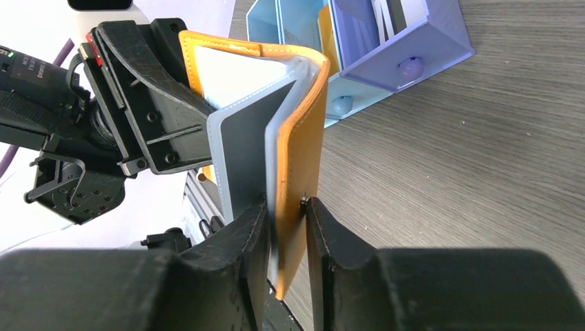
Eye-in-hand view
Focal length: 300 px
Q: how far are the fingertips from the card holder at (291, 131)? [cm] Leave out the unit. 5.7
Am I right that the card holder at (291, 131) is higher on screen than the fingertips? yes
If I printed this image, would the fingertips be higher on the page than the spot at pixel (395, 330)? yes
